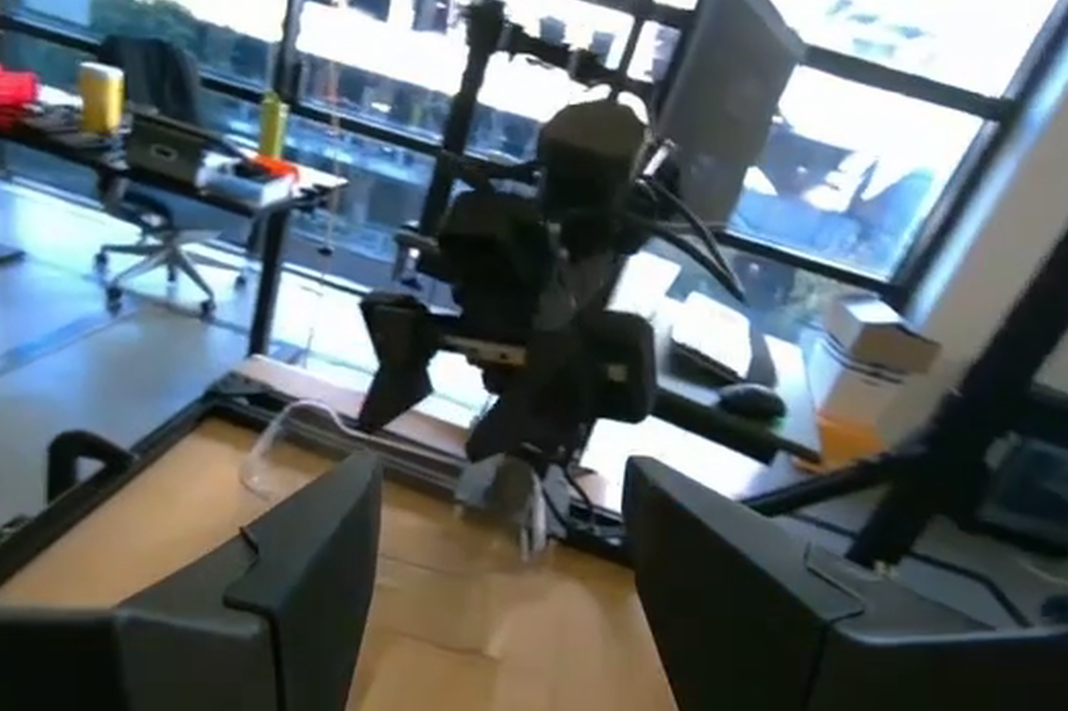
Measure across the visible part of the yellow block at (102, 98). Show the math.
Physical span ≈ 20.6 cm
Opposite edges: (102, 64), (102, 132)
Span in the image = 132 - 64 = 68 px
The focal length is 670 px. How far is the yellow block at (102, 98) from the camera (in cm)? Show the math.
Depth = focal length × physical span / span in the image = 670 × 20.6 / 68 = 203.0 cm
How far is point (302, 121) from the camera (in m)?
3.411
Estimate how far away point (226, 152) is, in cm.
204.2
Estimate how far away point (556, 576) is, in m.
0.691
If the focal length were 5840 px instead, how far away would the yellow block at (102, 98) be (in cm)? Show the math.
Depth = focal length × physical span / span in the image = 5840 × 20.6 / 68 = 1769.2 cm
